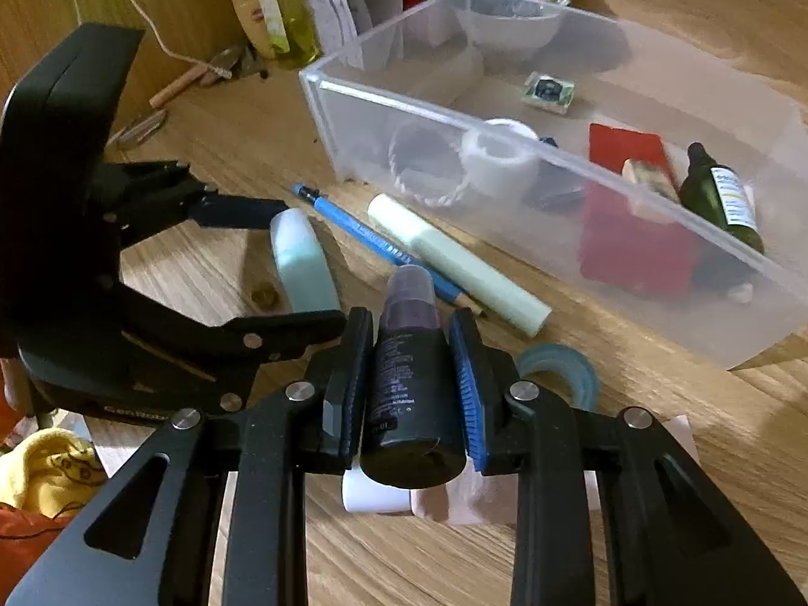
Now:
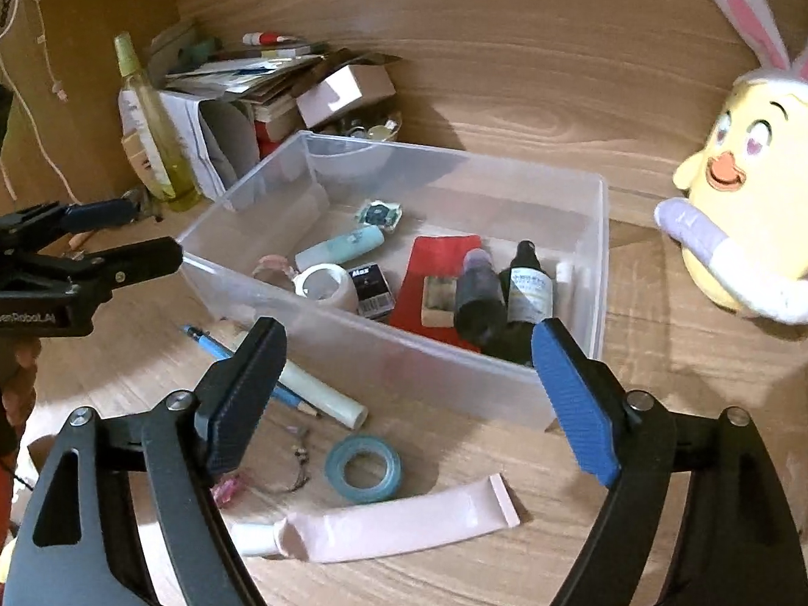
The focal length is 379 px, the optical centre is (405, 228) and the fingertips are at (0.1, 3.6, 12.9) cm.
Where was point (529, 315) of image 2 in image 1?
[747, 220]
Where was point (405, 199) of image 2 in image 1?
[577, 81]
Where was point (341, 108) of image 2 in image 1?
out of view
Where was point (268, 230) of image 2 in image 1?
[419, 83]
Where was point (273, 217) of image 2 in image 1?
[420, 74]
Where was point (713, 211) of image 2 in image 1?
out of view
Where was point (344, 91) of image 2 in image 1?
out of view
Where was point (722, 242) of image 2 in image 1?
out of view
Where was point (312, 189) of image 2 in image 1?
[468, 52]
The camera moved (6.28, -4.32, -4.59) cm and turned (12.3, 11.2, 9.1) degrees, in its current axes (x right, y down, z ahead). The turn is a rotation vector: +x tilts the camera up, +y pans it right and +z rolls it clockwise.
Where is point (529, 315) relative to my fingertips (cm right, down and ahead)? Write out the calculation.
In image 1: (747, 220)
Lens distortion: too large to triangulate
Depth by eye ≈ 19.3 cm
Right of the camera ≈ 6.7 cm
Down from the camera ≈ 4.7 cm
From the fingertips = (right, down, depth) - fingertips = (6.7, 4.7, 19.3) - (0.1, 3.6, 12.9) = (6.6, 1.1, 6.4) cm
Between the fingers? no
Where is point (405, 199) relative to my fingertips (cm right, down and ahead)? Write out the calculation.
In image 1: (577, 81)
Lens distortion: too large to triangulate
Depth by eye ≈ 32.3 cm
Right of the camera = (x - centre x) · depth / focal length = (405 - 405) · 32.3 / 379 = 0.0 cm
Down from the camera = (y - centre y) · depth / focal length = (199 - 228) · 32.3 / 379 = -2.5 cm
From the fingertips = (right, down, depth) - fingertips = (0.0, -2.5, 32.3) - (0.1, 3.6, 12.9) = (-0.1, -6.1, 19.4) cm
Between the fingers? no
